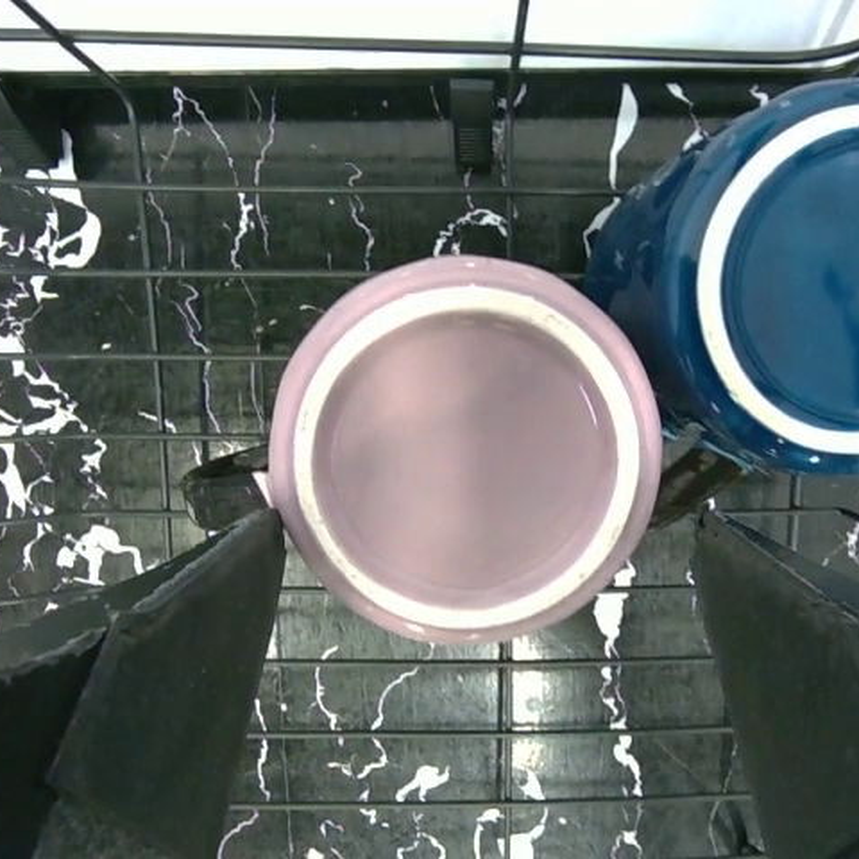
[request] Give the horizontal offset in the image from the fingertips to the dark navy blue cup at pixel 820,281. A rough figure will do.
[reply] Right: 7 centimeters
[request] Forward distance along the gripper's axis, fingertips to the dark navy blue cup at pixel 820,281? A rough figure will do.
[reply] 3 centimeters
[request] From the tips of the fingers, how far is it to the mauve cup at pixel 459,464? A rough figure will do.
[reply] 2 centimeters
